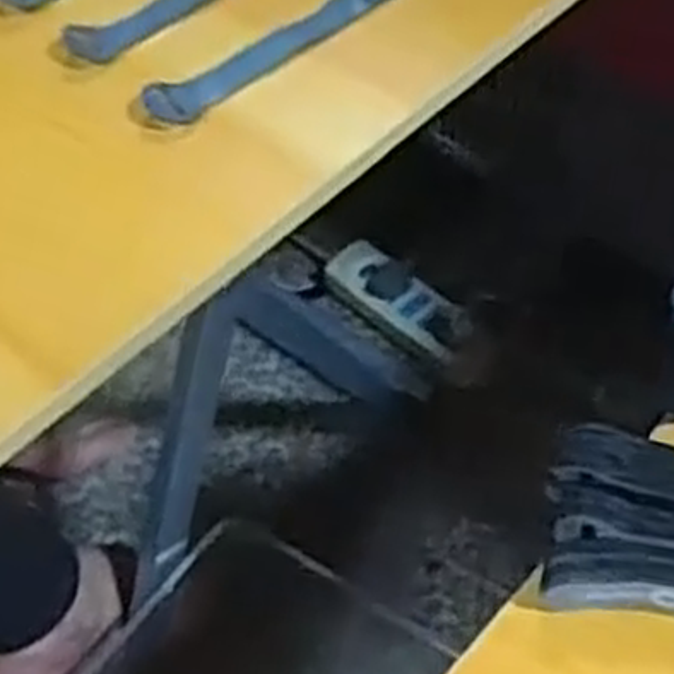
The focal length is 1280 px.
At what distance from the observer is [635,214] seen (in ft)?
3.92

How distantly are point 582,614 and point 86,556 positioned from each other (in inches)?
22.55

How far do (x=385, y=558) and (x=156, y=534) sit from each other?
16.29 inches

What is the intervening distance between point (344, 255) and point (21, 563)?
1.748ft

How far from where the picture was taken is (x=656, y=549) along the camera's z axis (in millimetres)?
448

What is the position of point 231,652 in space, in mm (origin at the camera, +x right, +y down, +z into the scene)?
(-84, 253, 1058)

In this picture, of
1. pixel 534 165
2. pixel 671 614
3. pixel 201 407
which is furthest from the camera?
pixel 534 165

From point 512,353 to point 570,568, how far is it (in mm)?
805

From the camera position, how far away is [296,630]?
1.07m

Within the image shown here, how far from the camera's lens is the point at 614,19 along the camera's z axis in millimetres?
1149

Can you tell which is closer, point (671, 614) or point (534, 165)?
point (671, 614)

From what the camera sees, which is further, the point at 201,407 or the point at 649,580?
the point at 201,407

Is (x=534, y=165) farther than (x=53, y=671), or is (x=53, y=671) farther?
(x=534, y=165)

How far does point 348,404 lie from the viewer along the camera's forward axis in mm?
1112

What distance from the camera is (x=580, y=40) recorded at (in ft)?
3.81

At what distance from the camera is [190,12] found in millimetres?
666

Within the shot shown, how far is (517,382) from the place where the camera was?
1.25 metres

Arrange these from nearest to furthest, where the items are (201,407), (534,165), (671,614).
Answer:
(671,614) → (201,407) → (534,165)

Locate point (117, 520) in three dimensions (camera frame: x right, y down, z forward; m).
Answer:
(-0.186, 0.156, 1.120)

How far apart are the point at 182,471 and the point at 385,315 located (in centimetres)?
40.2

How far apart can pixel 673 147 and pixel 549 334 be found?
21.5cm

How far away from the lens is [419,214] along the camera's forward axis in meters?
1.24

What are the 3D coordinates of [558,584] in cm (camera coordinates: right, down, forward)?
(7.8, 8.6, 45.0)
